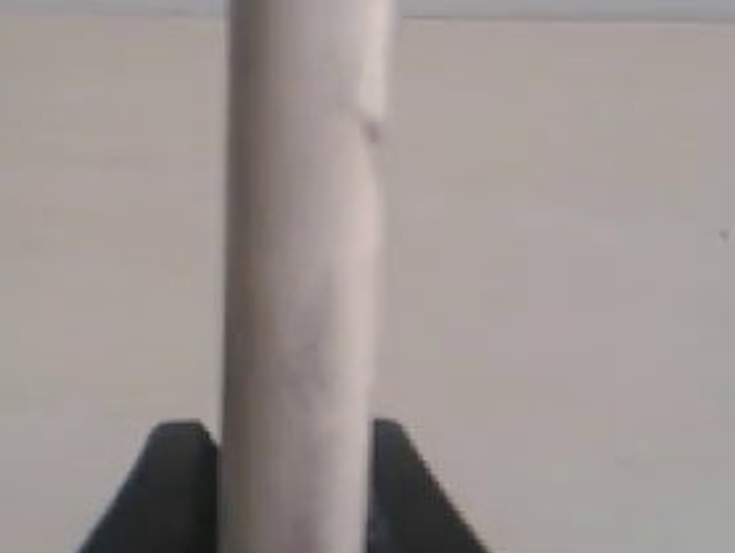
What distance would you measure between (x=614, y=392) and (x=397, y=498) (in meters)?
0.277

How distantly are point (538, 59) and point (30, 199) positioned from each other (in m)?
0.196

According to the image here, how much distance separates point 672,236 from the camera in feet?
1.361

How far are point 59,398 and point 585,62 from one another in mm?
231

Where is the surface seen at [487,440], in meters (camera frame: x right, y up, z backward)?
(0.032, -0.044, -0.363)

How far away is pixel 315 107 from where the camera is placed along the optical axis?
3.19 inches

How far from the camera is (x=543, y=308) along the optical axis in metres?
0.398

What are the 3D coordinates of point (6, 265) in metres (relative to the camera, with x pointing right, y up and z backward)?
(-0.123, 0.003, -0.437)

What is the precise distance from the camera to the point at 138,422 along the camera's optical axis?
38.1 cm

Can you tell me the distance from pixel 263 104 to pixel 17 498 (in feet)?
1.008

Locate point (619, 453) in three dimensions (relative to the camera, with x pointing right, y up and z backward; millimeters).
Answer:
(66, -46, -356)

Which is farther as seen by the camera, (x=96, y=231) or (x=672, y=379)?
(x=96, y=231)

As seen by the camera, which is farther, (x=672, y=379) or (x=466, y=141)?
(x=466, y=141)

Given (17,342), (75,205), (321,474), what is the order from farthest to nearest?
(75,205), (17,342), (321,474)

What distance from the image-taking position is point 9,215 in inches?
18.01

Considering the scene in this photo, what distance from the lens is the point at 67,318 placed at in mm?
415

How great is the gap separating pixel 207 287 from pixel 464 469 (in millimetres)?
110

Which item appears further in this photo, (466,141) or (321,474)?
(466,141)

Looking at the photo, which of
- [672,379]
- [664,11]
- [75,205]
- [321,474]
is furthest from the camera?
[664,11]

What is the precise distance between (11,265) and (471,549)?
1.195 ft

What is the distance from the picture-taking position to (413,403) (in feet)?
1.232

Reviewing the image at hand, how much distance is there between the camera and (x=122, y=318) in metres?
0.413

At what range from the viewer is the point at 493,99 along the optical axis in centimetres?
47.7
